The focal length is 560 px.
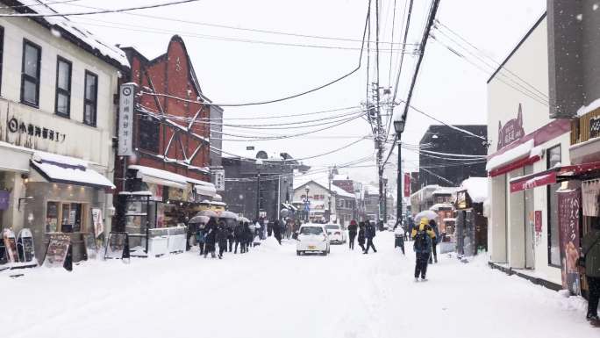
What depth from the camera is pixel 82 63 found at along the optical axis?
19.7m

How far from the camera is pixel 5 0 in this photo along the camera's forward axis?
49.3 ft

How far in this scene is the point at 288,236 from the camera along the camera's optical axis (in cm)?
4809

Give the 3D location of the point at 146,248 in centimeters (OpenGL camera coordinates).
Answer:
(-588, -307, -2152)

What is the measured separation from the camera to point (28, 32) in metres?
16.5

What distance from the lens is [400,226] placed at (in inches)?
943

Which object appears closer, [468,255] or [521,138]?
[521,138]

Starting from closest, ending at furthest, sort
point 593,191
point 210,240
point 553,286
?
point 593,191
point 553,286
point 210,240

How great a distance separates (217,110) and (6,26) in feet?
94.9

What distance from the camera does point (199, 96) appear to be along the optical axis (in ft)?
111

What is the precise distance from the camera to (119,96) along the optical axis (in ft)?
71.8

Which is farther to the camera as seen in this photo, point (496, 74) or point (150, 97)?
point (150, 97)

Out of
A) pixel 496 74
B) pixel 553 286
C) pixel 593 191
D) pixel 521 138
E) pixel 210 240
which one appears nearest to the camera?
pixel 593 191

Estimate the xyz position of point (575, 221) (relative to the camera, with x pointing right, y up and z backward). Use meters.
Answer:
(5.68, -1.09, -11.56)

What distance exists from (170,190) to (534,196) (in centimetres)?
1910

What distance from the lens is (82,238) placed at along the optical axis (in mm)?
19234

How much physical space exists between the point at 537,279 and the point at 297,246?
14.3m

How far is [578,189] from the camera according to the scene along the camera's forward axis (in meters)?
11.5

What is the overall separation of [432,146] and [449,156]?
96.6 inches

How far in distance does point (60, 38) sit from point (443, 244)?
766 inches

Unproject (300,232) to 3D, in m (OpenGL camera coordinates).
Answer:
(0.02, -3.17, -28.05)

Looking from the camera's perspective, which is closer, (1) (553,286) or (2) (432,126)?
(1) (553,286)

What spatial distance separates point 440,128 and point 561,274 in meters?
46.0
